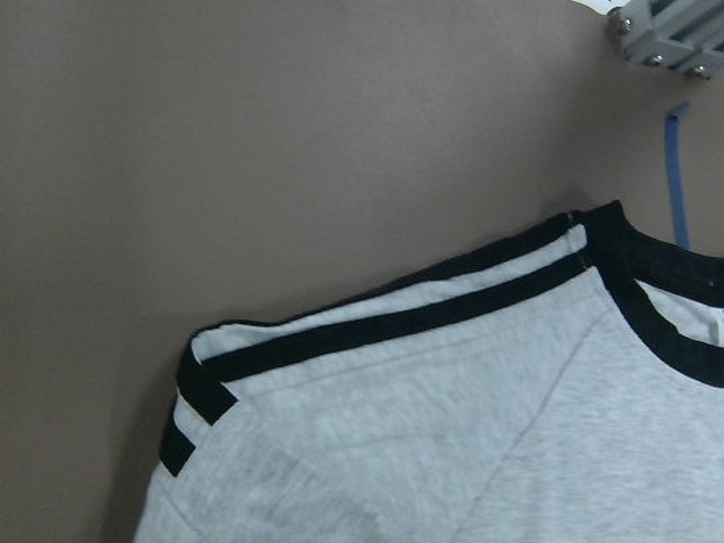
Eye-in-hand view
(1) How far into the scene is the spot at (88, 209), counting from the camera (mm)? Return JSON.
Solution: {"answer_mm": 236}
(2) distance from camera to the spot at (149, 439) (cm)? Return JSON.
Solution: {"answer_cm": 22.5}
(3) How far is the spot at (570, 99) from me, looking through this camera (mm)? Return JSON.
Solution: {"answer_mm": 334}
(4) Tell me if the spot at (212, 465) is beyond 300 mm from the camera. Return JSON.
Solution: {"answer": false}
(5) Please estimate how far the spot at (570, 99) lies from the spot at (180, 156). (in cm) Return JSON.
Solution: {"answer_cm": 21.0}
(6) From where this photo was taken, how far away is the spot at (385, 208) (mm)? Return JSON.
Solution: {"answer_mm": 281}
